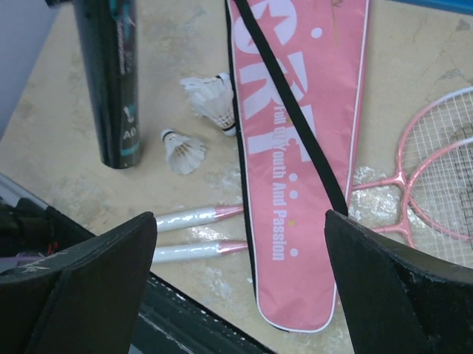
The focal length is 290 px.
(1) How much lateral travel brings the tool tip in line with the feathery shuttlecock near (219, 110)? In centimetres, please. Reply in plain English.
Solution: The lateral move that lines the hand up with the feathery shuttlecock near (219, 110) is 3.2 centimeters left.
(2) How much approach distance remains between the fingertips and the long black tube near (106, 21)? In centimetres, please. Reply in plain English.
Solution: The fingertips would draw level with the long black tube near (106, 21) after a forward move of 24.9 centimeters.
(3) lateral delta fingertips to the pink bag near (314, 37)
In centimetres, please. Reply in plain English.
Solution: The side offset from the fingertips to the pink bag near (314, 37) works out to 10.7 centimeters right.
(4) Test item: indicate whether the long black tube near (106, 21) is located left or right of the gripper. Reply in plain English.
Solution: To reach the long black tube near (106, 21), the hand has to go left.
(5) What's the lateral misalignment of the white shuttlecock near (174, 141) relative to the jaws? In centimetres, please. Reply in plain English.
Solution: Lining my fingers up with the white shuttlecock near (174, 141) takes a sideways move of 10.3 centimeters left.
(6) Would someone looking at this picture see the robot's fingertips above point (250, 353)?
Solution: Yes.
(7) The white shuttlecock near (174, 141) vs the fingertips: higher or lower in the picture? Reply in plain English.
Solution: The white shuttlecock near (174, 141) is higher in the picture.
